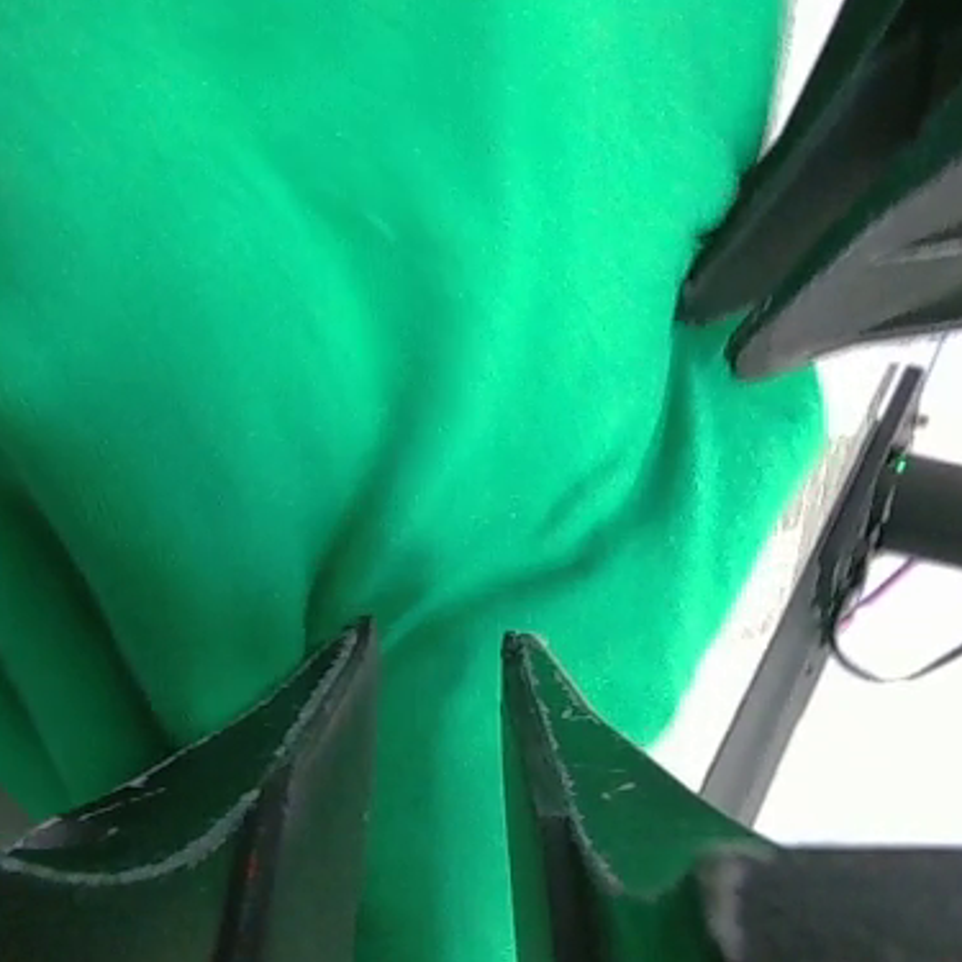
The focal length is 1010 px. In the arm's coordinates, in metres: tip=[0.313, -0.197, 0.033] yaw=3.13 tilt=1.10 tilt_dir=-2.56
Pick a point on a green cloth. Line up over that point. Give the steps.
Green cloth: at (168, 288)
Going straight down, the gripper lands at: (364, 629)
Offset right in the image: about -0.031 m
Offset up in the image: about 0.055 m
Image right, in the arm's axes = (cos(yaw), sin(yaw)) = (cos(3.13), sin(3.13)) = (-1.000, 0.012)
Image up, in the arm's axes = (-sin(yaw), cos(yaw)) = (-0.012, -1.000)
Move = offset right * image right + offset up * image up = -0.031 * (-1.000, 0.012) + 0.055 * (-0.012, -1.000) = (0.030, -0.055) m
Target = tip + move = (0.313, -0.197) + (0.030, -0.055) = (0.343, -0.252) m
Length of the move = sqrt(0.030^2 + (-0.055)^2) = 0.063 m
Already lined up (within 0.02 m)? 0.063 >= 0.02, so no
